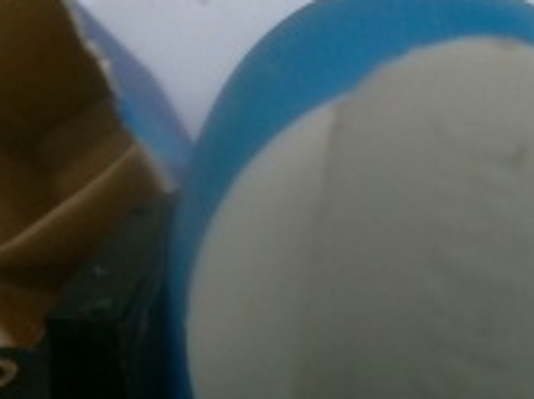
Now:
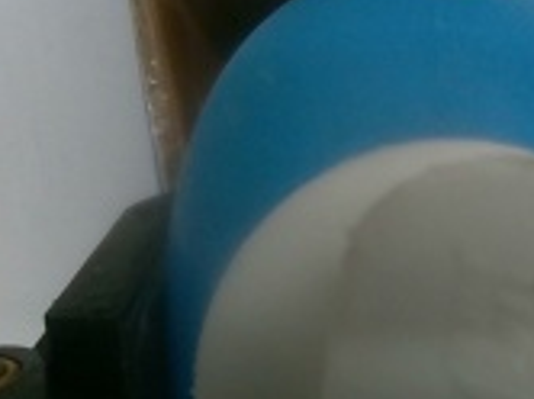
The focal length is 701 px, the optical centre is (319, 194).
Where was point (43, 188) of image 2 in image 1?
out of view
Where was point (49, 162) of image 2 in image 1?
hidden
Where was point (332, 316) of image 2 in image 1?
moved
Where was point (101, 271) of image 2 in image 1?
on the gripper
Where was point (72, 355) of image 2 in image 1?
on the gripper
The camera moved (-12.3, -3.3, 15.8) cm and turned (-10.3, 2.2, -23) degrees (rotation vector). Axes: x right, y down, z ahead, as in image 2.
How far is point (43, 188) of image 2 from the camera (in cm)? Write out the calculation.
Match in image 1: out of view, so can't triangulate
Depth ~ 31.3 cm
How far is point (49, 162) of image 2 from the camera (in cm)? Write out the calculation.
Match in image 1: hidden, so can't triangulate
Depth ~ 31.2 cm
